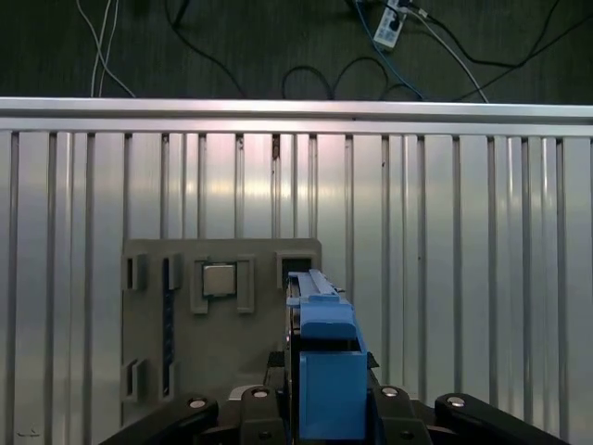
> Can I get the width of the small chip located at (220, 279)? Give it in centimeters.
Somewhere near 3.3 cm.
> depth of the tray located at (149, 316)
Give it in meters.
About 0.382 m.
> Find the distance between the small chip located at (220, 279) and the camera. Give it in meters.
Maybe 0.377 m.
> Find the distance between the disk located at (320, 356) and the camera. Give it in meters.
Depth: 0.113 m.
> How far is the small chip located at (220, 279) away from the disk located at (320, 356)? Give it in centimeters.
My estimate is 27.7 cm.
